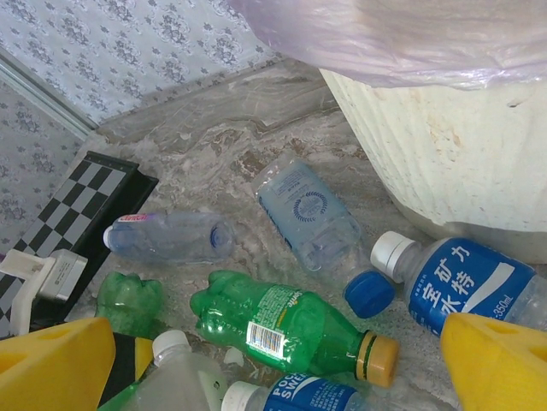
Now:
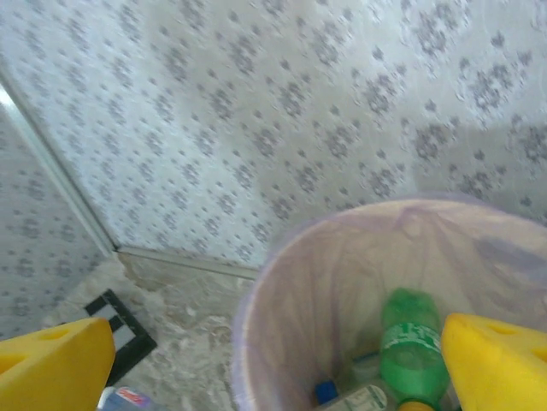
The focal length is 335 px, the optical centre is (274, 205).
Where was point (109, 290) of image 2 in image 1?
[90, 152]
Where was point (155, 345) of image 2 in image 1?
[157, 180]
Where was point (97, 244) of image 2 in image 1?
[72, 131]
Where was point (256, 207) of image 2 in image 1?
out of view
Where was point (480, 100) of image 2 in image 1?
out of view
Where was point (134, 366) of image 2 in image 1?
[140, 206]
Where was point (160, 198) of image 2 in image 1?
[96, 18]
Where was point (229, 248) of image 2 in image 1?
[206, 54]
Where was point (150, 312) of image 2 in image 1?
[143, 157]
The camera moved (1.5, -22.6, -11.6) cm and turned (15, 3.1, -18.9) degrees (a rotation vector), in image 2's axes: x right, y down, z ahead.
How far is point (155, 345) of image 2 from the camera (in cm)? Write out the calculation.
Same point in image 1: (157, 180)
Lens distortion: small
Corrected for the turn = (157, 180) rotated by (-15, -3.1, 18.9) degrees = (137, 226)
Shift in y = 226 − 345 = -119 px
Pixels from centre = 226 − 205 = 21 px
Depth = (focal length × move down − pixels from centre × move ahead) / shift = (335 × (-22.6) − 21 × (-11.6)) / (-119) = (-7571 − (-243.6)) / (-119) = -7327.4 / (-119) = 61.6 cm
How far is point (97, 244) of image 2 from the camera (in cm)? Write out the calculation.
Same point in image 1: (72, 131)
Lens distortion: small
Corrected for the turn = (72, 131) rotated by (-15, -3.1, 18.9) degrees = (78, 154)
Shift in y = 154 − 244 = -90 px
Pixels from centre = 154 − 205 = -51 px
Depth = (focal length × move down − pixels from centre × move ahead) / shift = (335 × (-22.6) − (-51) × (-11.6)) / (-90) = (-7571 − 591.6) / (-90) = -8162.6 / (-90) = 90.7 cm
